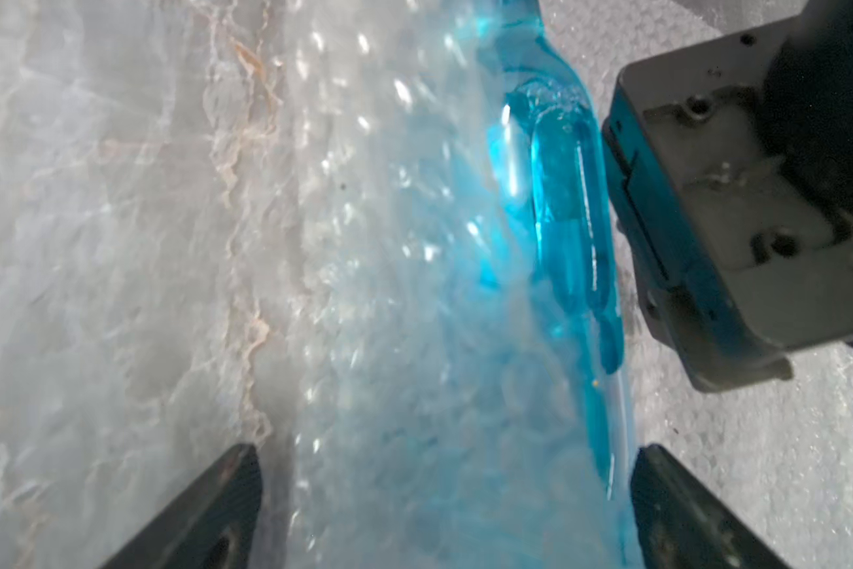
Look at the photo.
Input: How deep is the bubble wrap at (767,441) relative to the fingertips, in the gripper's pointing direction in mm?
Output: About 97 mm.
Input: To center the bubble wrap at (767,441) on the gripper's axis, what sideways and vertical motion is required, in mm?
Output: Right by 170 mm, then down by 108 mm.
